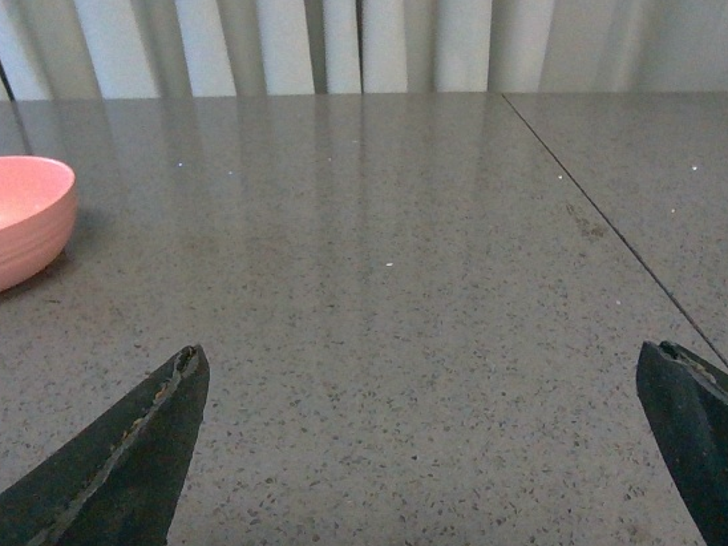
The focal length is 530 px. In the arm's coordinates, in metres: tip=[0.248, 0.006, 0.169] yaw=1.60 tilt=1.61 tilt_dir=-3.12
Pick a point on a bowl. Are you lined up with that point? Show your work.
Bowl: pixel (7, 207)
Where the gripper would land, going straight down: below the picture
Offset right in the picture ≈ -0.277 m
Offset up in the picture ≈ 0.278 m
Picture right, in the arm's axes = (cos(yaw), sin(yaw)) = (cos(1.60), sin(1.60)) = (-0.029, 1.000)
Picture up, in the arm's axes = (-sin(yaw), cos(yaw)) = (-1.000, -0.029)
Move = offset right × picture right + offset up × picture up = -0.277 × (-0.029, 1.000) + 0.278 × (-1.000, -0.029) = (-0.270, -0.285) m
Target = tip + move = (0.248, 0.006) + (-0.270, -0.285) = (-0.022, -0.279) m
Length of the move = √((-0.270)² + (-0.285)²) = 0.393 m
Lined up (within 0.02 m)? 0.393 ≥ 0.02, so no
